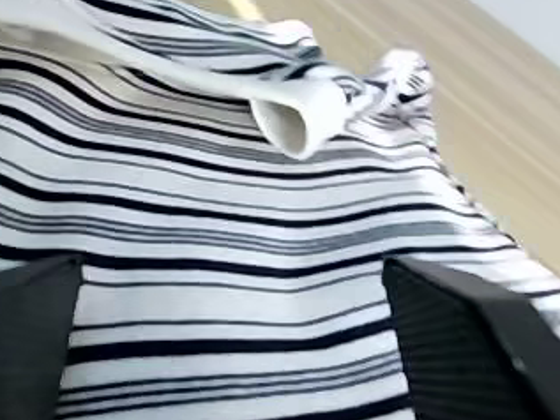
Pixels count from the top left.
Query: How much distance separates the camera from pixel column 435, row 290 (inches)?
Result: 3.3 in
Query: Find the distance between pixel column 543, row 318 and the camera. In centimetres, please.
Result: 7.5 cm
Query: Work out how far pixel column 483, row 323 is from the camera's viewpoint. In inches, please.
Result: 2.8 in
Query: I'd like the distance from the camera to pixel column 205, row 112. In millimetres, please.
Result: 185 mm
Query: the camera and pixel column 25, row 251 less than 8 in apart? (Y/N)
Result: Y
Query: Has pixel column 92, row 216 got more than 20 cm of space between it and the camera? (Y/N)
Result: N
